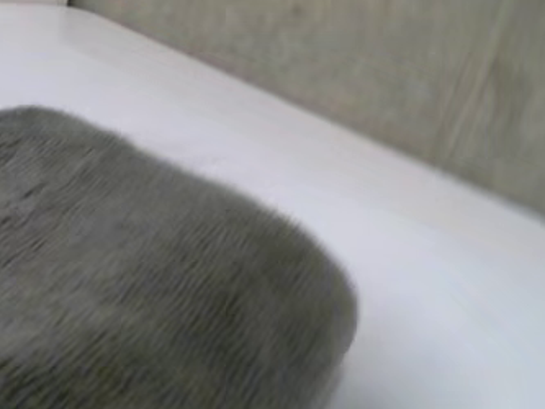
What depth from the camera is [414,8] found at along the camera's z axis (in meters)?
0.641

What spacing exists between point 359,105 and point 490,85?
136 mm

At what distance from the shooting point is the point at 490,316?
45.0 cm

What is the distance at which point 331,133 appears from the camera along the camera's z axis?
683mm

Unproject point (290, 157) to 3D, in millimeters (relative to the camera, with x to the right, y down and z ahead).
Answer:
(16, -44, 602)

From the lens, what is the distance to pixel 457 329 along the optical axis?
0.425 meters

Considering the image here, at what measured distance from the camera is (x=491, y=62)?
615 millimetres

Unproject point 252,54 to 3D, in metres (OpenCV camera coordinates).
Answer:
(-0.023, -0.177, 0.752)

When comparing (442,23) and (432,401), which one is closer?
(432,401)

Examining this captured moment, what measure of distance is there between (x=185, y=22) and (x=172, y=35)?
0.088 feet

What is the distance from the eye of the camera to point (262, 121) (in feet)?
2.175

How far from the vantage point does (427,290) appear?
0.457m

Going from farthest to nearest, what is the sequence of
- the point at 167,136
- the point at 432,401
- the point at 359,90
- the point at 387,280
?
the point at 359,90
the point at 167,136
the point at 387,280
the point at 432,401

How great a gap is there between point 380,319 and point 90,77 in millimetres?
406

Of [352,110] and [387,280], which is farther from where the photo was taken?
[352,110]

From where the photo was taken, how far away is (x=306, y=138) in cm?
65.6

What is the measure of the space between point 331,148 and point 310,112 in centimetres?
8.9

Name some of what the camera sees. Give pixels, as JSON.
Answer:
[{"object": "towel", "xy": [15, 346]}]
